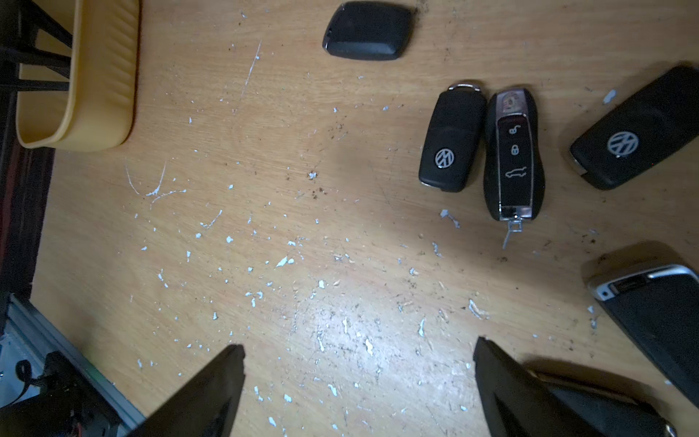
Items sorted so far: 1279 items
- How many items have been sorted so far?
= So far, 1279 items have been sorted.
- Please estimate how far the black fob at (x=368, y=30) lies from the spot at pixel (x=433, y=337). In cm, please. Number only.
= 22.0
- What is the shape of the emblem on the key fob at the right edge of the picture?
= The emblem is round.
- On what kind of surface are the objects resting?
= A wooden tabletop
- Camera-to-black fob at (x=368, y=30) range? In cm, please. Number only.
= 18.9
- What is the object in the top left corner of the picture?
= It is a yellow plastic container.
